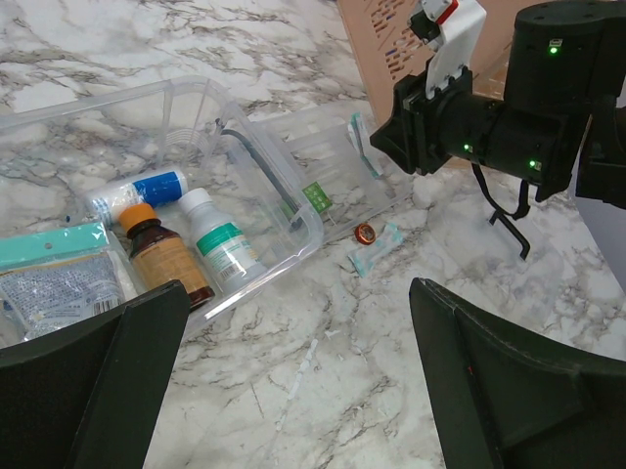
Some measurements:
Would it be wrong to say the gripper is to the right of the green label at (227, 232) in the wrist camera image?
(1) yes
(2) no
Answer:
(2)
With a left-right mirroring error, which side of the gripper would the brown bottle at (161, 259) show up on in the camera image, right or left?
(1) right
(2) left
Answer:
(1)
